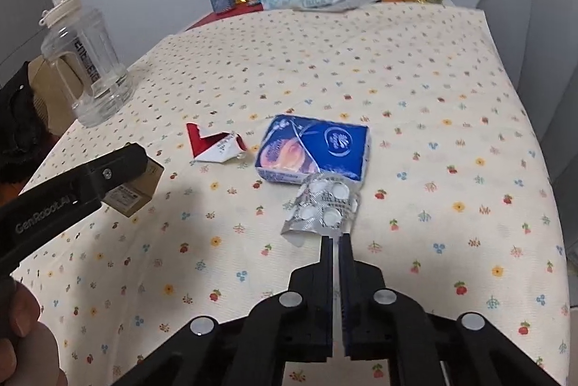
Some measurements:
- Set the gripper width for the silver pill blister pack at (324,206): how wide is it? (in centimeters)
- 3.9cm.
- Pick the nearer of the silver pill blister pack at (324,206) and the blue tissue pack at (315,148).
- The silver pill blister pack.
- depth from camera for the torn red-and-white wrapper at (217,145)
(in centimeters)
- 23.1cm.
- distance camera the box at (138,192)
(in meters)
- 0.144m.
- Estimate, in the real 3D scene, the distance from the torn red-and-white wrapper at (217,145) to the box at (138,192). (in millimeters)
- 96mm.
